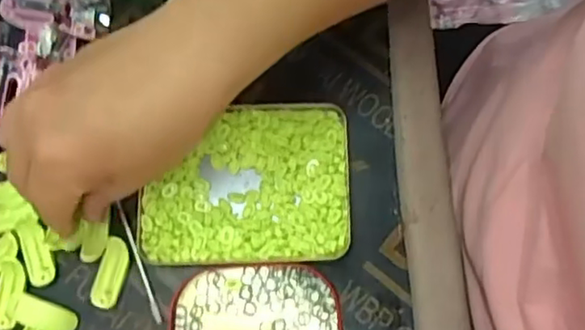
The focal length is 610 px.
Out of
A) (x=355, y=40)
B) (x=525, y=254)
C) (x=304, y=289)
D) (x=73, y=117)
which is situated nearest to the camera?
(x=73, y=117)

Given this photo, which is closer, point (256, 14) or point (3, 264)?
point (256, 14)

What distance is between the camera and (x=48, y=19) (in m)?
0.39

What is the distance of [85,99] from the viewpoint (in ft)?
0.94

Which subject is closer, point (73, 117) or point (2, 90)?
point (73, 117)

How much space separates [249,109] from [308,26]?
8.4 cm

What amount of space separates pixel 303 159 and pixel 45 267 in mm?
169

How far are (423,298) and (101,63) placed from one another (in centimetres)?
22.2

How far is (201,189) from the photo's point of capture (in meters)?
0.38

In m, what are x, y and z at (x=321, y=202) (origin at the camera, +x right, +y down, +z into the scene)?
(0.017, 0.023, 0.370)

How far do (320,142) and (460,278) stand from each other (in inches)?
4.58

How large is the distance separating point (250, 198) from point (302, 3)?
0.13 metres

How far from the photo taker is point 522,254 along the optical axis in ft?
1.11

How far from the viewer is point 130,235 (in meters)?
0.37

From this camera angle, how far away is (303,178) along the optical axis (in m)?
0.38

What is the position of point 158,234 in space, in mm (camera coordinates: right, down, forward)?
(-81, 42, 369)

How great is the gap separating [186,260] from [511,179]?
0.645ft

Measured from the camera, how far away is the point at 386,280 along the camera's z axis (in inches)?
14.48

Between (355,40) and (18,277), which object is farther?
(355,40)

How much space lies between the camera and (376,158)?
1.269 ft

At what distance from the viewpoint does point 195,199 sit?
37.7cm

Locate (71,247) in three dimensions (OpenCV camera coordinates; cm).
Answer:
(-12.7, 4.8, 35.1)

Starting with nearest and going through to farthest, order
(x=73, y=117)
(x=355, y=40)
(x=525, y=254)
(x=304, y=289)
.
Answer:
(x=73, y=117), (x=525, y=254), (x=304, y=289), (x=355, y=40)
